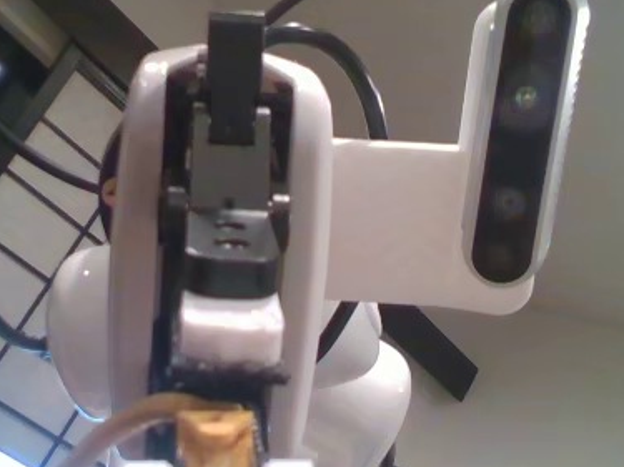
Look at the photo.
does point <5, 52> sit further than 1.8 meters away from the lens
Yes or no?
yes
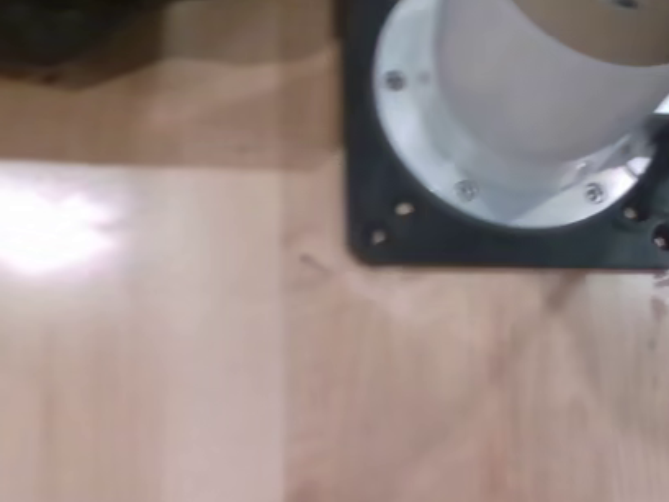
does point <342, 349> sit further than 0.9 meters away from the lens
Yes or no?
no
